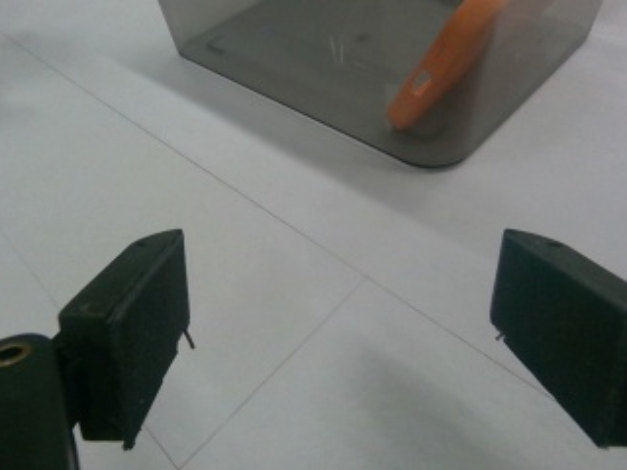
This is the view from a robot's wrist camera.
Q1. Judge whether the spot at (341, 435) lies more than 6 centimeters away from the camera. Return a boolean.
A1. True

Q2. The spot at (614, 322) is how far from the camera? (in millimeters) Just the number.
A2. 68

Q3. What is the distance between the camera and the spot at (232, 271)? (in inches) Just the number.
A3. 7.0

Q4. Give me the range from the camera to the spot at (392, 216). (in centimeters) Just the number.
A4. 18.5

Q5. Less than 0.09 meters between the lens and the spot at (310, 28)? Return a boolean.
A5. False

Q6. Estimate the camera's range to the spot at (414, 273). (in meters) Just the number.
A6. 0.167

